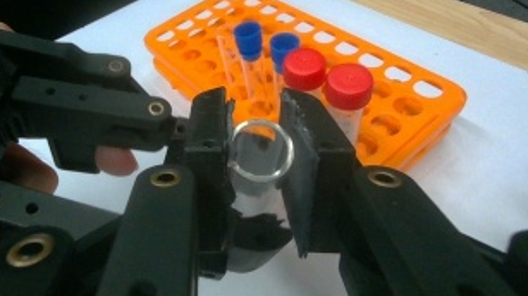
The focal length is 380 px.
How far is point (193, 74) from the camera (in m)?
0.30
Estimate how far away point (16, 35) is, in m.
0.13
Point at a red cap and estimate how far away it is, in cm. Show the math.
Position in the image: (349, 80)
Edges: (324, 86), (372, 86)
Apparent span = 372 - 324 = 48 px
True span ~ 2.0 cm
Distance from the camera = focal length * true span / apparent span = 380 * 2.0 / 48 = 15.8 cm
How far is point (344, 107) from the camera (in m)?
0.17
